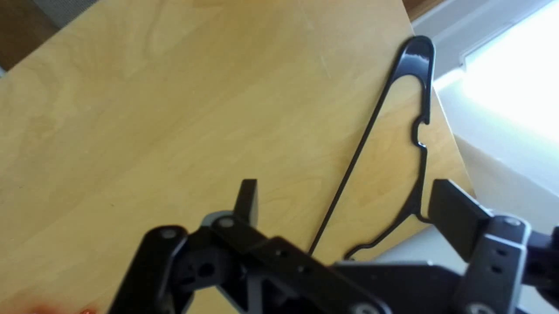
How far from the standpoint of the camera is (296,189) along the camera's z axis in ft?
1.384

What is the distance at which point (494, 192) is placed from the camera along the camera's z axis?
0.515 meters

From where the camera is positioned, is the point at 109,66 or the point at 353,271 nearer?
the point at 353,271

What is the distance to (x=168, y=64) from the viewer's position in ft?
1.070

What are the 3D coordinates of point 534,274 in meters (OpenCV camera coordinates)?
(0.089, 0.041, 0.113)

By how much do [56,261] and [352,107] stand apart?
0.425 meters

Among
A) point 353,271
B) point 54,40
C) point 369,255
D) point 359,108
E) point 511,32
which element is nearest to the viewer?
point 353,271

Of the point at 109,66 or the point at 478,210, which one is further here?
the point at 109,66

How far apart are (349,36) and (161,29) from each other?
191 mm

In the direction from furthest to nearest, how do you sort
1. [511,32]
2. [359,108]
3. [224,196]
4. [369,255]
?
1. [511,32]
2. [369,255]
3. [224,196]
4. [359,108]

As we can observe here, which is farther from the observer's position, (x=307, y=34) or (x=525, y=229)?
(x=307, y=34)

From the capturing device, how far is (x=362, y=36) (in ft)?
1.125

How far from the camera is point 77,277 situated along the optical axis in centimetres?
43.4

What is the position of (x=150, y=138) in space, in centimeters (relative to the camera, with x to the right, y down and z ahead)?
(-14.7, -2.2, 36.0)

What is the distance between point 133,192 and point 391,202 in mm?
343

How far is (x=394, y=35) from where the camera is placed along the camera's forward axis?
0.347 metres

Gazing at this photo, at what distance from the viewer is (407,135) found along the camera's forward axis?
40.8 cm

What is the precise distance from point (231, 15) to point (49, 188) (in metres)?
0.286

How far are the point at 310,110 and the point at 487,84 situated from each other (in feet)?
1.621

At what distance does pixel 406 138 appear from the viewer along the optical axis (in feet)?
1.347

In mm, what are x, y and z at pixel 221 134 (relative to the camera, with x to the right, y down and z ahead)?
(-70, -28, 371)

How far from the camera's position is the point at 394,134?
0.405 metres

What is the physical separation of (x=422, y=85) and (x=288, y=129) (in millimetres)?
165
